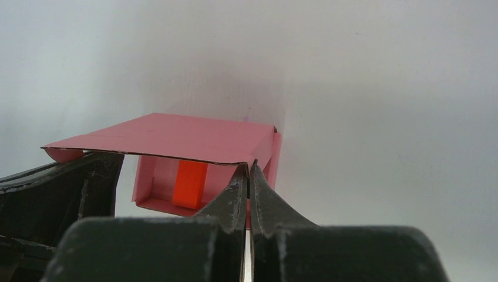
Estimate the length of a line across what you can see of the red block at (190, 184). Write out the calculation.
Real size ≈ 2.9 cm
Opposite edges: (175, 182), (204, 187)
Apparent size = √((204 - 175)² + (187 - 182)²) = 29 px
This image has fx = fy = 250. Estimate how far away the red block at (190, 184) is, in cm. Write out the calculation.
Depth = focal length · real size / apparent size = 250 · 2.9 / 29 = 25.0 cm
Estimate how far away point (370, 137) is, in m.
0.219
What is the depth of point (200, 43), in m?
0.263
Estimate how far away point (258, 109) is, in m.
0.243
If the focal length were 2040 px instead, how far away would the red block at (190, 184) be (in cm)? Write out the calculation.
Depth = focal length · real size / apparent size = 2040 · 2.9 / 29 = 204.0 cm
